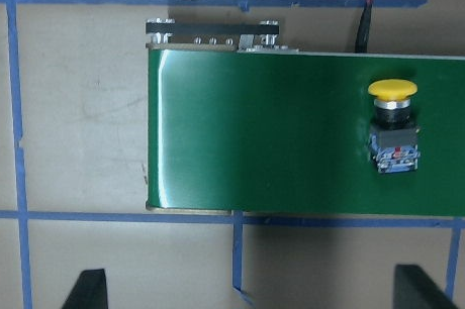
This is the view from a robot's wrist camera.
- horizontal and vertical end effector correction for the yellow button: 145 mm to the right, 46 mm up
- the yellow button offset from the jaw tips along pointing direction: 256 mm
